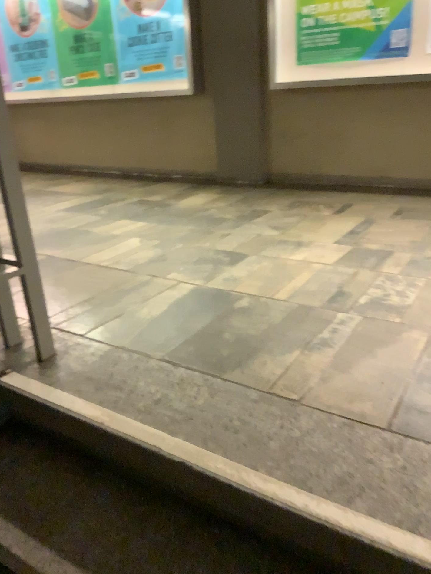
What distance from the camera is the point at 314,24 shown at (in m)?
3.57

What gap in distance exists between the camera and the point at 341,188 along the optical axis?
12.5ft

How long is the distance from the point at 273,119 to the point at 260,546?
3536 mm

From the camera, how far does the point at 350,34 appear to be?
3.45 meters

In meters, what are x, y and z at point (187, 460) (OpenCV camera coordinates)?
(-0.06, 0.39, 1.11)

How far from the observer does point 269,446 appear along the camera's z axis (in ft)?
3.72

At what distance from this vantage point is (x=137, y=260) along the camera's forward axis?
96.4 inches

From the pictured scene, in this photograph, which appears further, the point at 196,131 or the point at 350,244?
the point at 196,131

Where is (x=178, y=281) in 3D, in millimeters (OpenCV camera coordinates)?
(-165, -26, 2153)

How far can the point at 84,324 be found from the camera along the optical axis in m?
1.79

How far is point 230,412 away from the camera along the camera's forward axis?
4.14 ft

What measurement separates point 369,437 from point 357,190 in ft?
9.44

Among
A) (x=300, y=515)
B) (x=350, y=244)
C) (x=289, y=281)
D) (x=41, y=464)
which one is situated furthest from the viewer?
(x=350, y=244)

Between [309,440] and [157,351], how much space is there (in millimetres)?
611

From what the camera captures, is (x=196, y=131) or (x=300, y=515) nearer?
(x=300, y=515)

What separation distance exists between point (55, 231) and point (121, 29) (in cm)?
250

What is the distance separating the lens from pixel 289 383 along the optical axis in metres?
1.38

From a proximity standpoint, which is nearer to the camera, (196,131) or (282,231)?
(282,231)

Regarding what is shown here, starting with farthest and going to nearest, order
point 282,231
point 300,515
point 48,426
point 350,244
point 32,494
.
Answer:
point 282,231 > point 350,244 > point 48,426 > point 32,494 > point 300,515

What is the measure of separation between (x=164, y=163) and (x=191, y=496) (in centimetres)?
404

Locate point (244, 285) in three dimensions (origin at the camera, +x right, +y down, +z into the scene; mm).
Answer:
(121, -5, 2063)

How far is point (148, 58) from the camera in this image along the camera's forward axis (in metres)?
4.48

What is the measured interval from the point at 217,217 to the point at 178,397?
1946mm
